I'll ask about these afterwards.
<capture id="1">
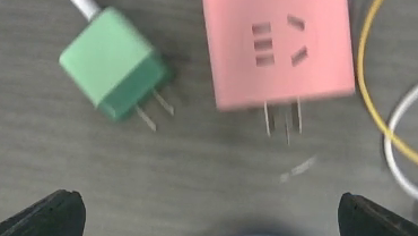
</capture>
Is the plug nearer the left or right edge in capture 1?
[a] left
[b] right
[a]
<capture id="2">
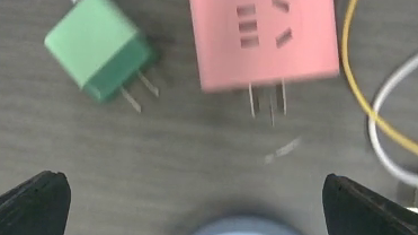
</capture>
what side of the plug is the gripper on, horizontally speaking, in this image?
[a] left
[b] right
[b]
